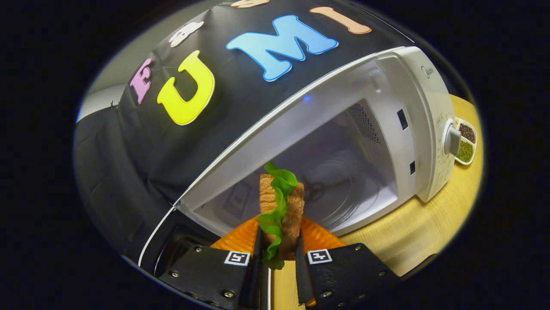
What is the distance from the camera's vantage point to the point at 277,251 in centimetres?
9.3

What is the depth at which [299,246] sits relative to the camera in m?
0.08

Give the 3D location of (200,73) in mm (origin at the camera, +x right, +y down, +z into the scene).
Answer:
(-295, -371, 385)

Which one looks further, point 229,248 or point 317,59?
point 317,59

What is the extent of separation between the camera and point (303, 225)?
0.11m

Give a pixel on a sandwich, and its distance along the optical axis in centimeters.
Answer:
(292, 210), 10.7 centimeters

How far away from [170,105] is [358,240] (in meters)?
0.78

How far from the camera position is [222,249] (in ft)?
0.21

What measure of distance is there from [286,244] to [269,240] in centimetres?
1.5

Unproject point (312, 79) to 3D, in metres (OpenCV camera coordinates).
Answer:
(0.119, -0.298, 0.382)

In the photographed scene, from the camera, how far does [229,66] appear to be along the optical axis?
377mm

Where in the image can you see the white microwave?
[412,99]

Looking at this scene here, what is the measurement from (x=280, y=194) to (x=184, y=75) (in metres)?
0.65

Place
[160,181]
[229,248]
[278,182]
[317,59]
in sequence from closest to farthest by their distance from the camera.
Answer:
[229,248] < [278,182] < [317,59] < [160,181]

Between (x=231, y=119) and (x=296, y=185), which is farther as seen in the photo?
(x=231, y=119)

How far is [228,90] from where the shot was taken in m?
0.42

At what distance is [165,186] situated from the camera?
0.55m

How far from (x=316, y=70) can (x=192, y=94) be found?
0.47 m

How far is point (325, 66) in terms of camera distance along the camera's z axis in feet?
1.16
